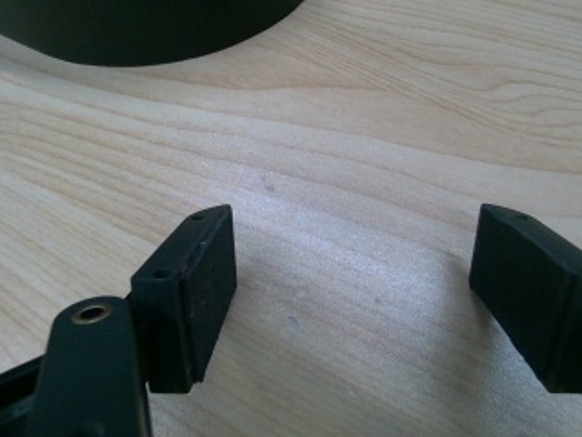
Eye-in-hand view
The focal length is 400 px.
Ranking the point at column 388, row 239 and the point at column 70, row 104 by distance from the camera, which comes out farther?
The point at column 70, row 104 is deeper.
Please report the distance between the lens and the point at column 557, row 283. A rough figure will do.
That's 6 centimeters.
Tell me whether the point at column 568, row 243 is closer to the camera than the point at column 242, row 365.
yes
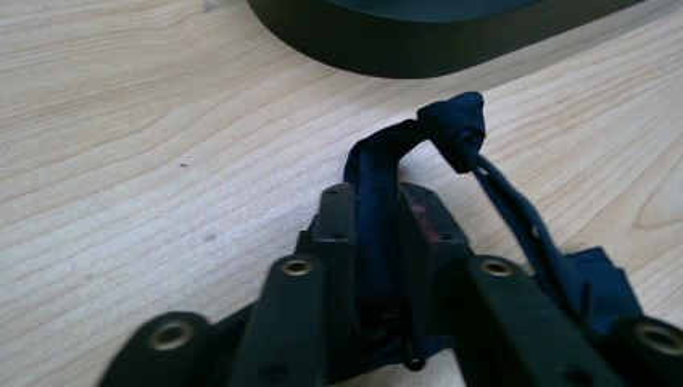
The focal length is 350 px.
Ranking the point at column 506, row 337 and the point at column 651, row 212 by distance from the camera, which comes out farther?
The point at column 651, row 212 is deeper.
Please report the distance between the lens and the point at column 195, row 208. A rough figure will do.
That's 12 centimeters.
